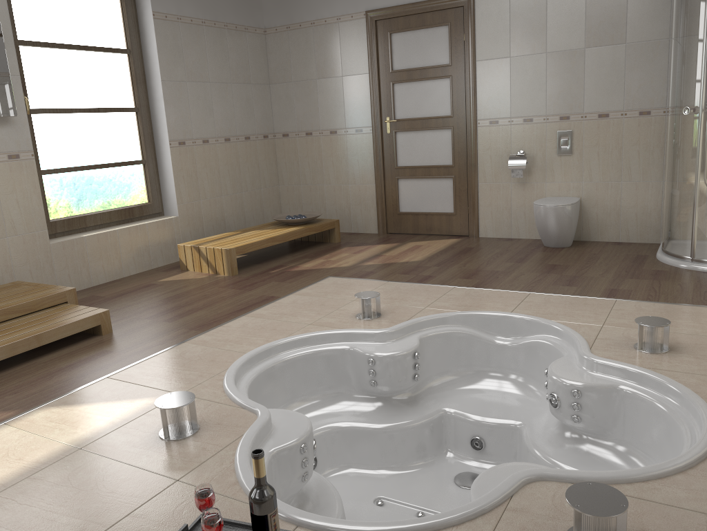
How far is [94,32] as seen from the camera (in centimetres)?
490

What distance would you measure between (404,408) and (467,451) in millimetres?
386

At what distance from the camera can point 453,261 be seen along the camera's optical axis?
482cm

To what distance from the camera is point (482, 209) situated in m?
5.65

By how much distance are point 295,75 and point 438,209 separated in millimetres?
2069

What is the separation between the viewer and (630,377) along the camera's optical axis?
259 cm

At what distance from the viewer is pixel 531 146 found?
5295 mm

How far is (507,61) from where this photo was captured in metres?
5.24

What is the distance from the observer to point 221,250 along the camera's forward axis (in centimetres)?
484

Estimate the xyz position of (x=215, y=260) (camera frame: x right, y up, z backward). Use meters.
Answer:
(-1.11, 0.04, -4.91)

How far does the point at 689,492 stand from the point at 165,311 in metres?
3.13

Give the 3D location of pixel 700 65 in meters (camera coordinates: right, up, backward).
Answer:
(2.20, 1.27, -3.89)

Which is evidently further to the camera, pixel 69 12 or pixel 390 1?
pixel 390 1

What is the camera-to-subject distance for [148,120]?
5363mm

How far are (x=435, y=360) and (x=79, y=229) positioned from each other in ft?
10.2

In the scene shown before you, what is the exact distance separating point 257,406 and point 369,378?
0.87m

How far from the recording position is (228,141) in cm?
603

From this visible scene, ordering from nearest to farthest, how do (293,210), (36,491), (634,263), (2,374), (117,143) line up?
(36,491) → (2,374) → (634,263) → (117,143) → (293,210)

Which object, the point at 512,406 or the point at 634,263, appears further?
the point at 634,263

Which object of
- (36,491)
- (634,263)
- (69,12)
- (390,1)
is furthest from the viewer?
(390,1)

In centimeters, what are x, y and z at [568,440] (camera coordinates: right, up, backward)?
(98, -79, -279)

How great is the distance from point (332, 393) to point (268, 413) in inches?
36.8

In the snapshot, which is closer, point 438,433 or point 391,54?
point 438,433
